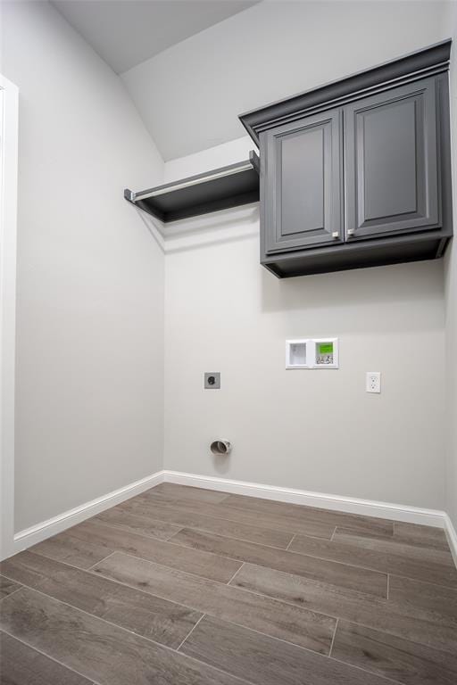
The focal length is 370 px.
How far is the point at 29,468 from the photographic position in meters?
1.71

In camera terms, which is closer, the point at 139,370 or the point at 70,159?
the point at 70,159

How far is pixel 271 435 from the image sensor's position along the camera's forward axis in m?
2.32

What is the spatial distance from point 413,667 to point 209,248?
7.61 ft

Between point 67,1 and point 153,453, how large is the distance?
2655 mm

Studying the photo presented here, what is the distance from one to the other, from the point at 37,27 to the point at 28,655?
2.60 meters

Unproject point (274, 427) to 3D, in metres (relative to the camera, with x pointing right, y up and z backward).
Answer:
(0.29, -0.54, -2.31)

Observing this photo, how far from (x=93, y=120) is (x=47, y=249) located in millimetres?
880

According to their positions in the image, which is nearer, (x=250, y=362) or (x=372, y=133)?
(x=372, y=133)

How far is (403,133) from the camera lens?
1.70 metres

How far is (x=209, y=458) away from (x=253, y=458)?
1.10 ft

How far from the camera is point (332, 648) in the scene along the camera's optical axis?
3.49 feet

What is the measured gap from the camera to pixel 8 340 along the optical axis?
1.61 m

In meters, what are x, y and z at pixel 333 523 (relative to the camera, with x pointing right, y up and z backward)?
(0.56, -0.96, -1.94)

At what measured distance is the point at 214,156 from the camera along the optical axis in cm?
259

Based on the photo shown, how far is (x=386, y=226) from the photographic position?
1719 mm

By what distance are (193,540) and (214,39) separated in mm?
2709

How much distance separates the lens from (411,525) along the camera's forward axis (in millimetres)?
1898

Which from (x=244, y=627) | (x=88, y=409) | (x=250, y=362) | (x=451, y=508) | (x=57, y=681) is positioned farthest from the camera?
(x=250, y=362)

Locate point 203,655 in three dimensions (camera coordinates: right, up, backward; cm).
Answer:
(-7, -90, -105)

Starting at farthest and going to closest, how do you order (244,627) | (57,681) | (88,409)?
(88,409) → (244,627) → (57,681)

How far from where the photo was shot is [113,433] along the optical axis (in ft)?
7.29

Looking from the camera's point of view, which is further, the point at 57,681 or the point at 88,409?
the point at 88,409
